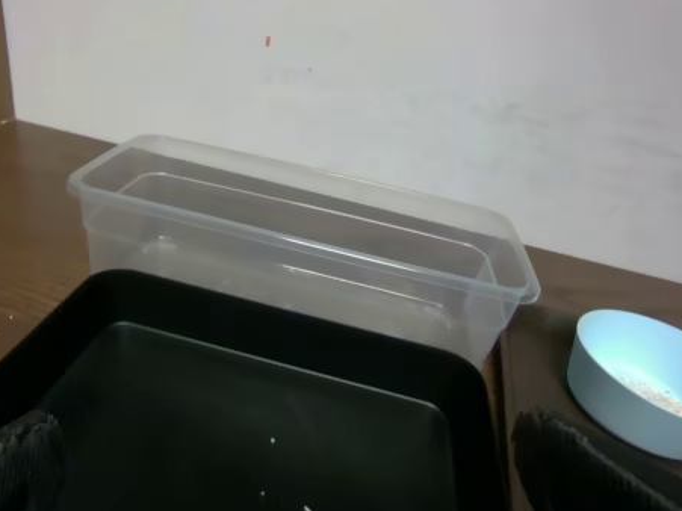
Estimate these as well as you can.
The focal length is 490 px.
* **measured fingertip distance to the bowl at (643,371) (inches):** 16.4
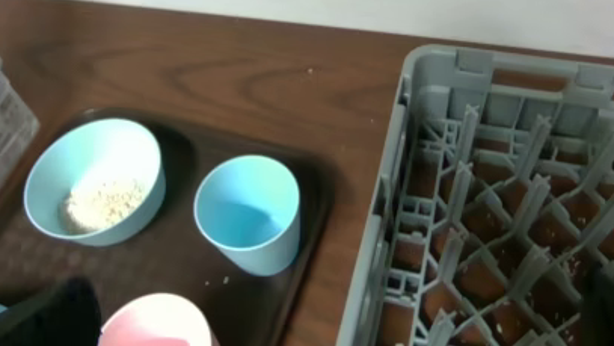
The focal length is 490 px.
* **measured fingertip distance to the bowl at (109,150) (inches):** 16.9
